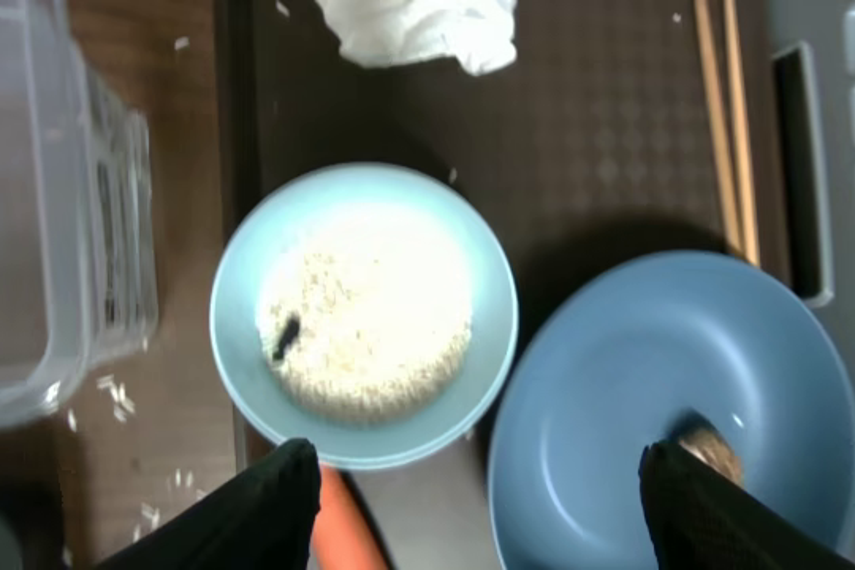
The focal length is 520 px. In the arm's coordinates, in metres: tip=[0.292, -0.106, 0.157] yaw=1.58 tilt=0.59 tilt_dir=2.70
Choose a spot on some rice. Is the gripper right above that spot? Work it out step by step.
Rice: pixel (371, 282)
Going straight down, the gripper lands at: (392, 381)
Gap right in the picture ≈ -0.011 m
Gap up in the picture ≈ 0.045 m
Picture right, in the arm's axes = (cos(yaw), sin(yaw)) = (cos(1.58), sin(1.58)) = (-0.009, 1.000)
Picture up, in the arm's axes = (-sin(yaw), cos(yaw)) = (-1.000, -0.009)
Move = gap right * picture right + gap up * picture up = -0.011 * (-0.009, 1.000) + 0.045 * (-1.000, -0.009) = (-0.045, -0.011) m
Target = tip + move = (0.292, -0.106) + (-0.045, -0.011) = (0.247, -0.117) m
Distance to move = sqrt((-0.045)^2 + (-0.011)^2) = 0.046 m
Lined up (within 0.02 m)? 0.046 >= 0.02, so no
